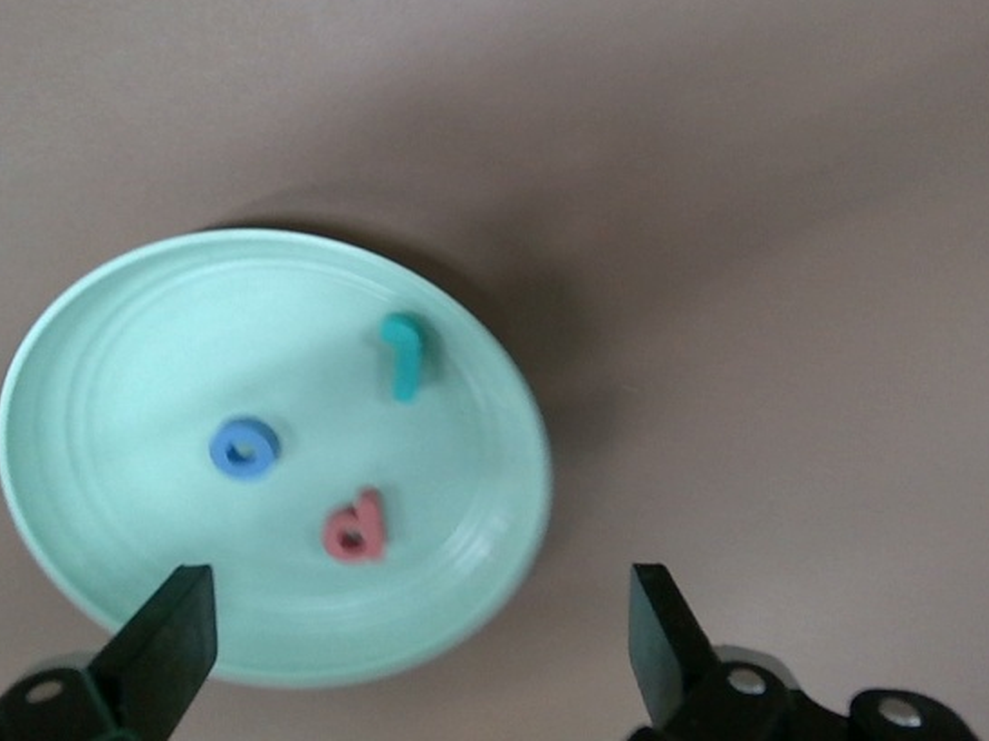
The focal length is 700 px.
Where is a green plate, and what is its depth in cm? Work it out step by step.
Pixel: (200, 332)
Opposite edges: (23, 342), (527, 568)
Span in the image = √((527 - 23)² + (568 - 342)²) = 552 px
True span ≈ 19.7 cm
Depth = focal length · true span / span in the image = 700 · 19.7 / 552 = 25.0 cm
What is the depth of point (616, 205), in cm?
24.6
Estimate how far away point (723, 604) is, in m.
0.318
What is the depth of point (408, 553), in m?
0.293
